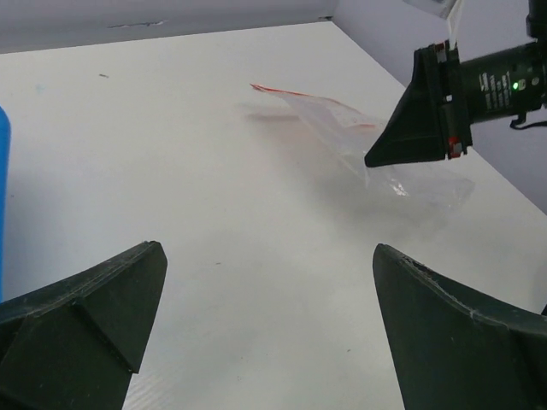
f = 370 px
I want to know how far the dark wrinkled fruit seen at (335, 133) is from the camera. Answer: The camera can't see the dark wrinkled fruit from here.
